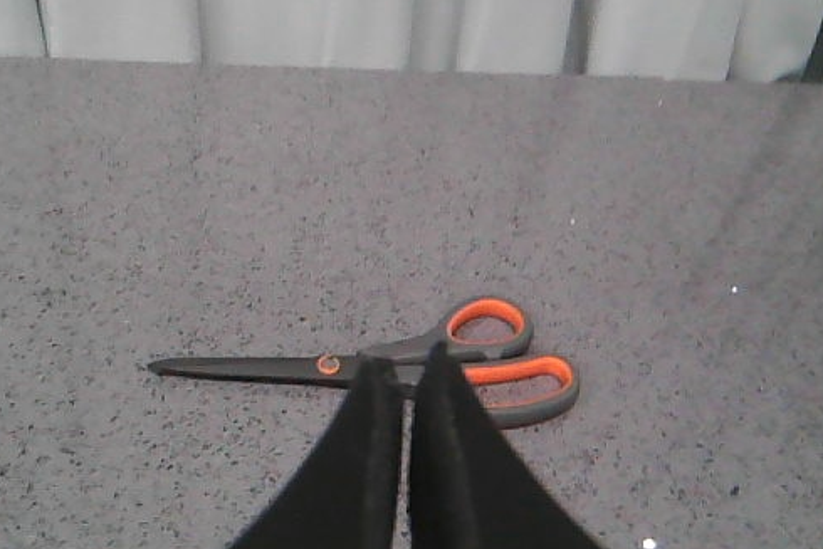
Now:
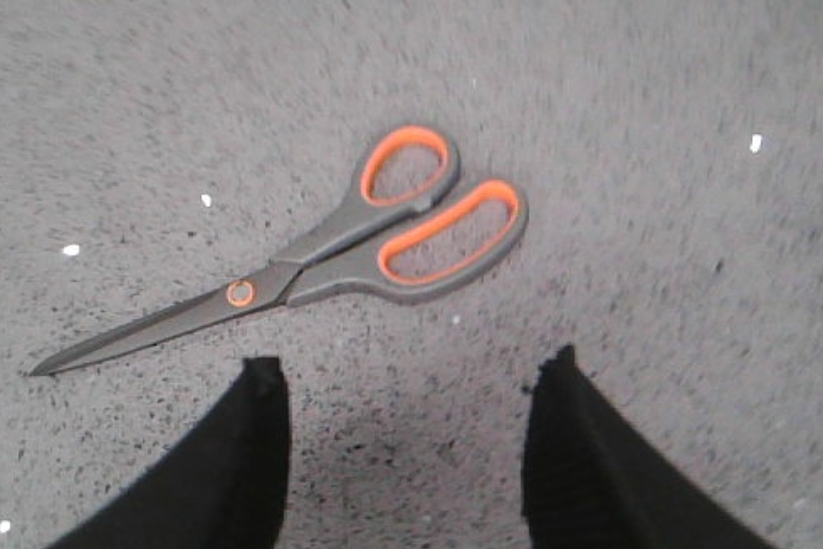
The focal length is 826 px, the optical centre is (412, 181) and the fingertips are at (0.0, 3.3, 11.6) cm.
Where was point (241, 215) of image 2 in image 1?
[344, 319]
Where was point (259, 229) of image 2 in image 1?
[355, 333]
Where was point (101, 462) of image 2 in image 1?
[172, 447]
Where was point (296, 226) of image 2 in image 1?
[385, 340]
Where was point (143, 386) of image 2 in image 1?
[226, 407]
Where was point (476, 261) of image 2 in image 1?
[523, 406]
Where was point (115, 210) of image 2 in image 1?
[250, 285]
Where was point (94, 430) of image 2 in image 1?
[177, 423]
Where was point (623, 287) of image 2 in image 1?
[646, 477]
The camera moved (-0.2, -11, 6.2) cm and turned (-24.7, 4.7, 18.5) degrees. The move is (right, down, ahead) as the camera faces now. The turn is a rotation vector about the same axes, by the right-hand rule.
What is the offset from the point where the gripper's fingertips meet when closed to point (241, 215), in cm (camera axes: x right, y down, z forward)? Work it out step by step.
Same point in image 1: (344, 319)
Lens distortion: small
With the camera's turn undone = (344, 319) rotated by (24.7, -4.7, -18.5) degrees = (264, -11)
Parallax in y = -11 - 215 = -226 px
Pixels from centre = -11 - 181 = -192 px
Depth = (focal length × move down - pixels from centre × move ahead) / parallax = (826 × (-11) - (-192) × 6.2) / (-226) = (-9086 - (-1190.4)) / (-226) = -7895.6 / (-226) = 34.9 cm
Right of the camera = (x - centre x) × depth / focal length = (241 - 412) × 34.9 / 826 = -7.2 cm
Down from the camera = (y - centre y) × depth / focal length = (215 - 181) × 34.9 / 826 = 1.4 cm
Offset = (right, down, depth) - fingertips = (-7.2, 1.4, 34.9) - (0.0, 3.3, 11.6) = (-7.2, -1.9, 23.3) cm
Between the fingers? no
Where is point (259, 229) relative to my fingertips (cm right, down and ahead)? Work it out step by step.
Same point in image 1: (355, 333)
Lens distortion: small
With the camera's turn undone = (355, 333) rotated by (24.7, -4.7, -18.5) degrees = (279, -1)
Parallax in y = -1 - 229 = -230 px
Pixels from centre = -1 - 181 = -182 px
Depth = (focal length × move down - pixels from centre × move ahead) / parallax = (826 × (-11) - (-182) × 6.2) / (-230) = (-9086 - (-1128.4)) / (-230) = -7957.6 / (-230) = 34.6 cm
Right of the camera = (x - centre x) × depth / focal length = (259 - 412) × 34.6 / 826 = -6.4 cm
Down from the camera = (y - centre y) × depth / focal length = (229 - 181) × 34.6 / 826 = 2.0 cm
Offset = (right, down, depth) - fingertips = (-6.4, 2.0, 34.6) - (0.0, 3.3, 11.6) = (-6.4, -1.3, 23.0) cm
Between the fingers? no
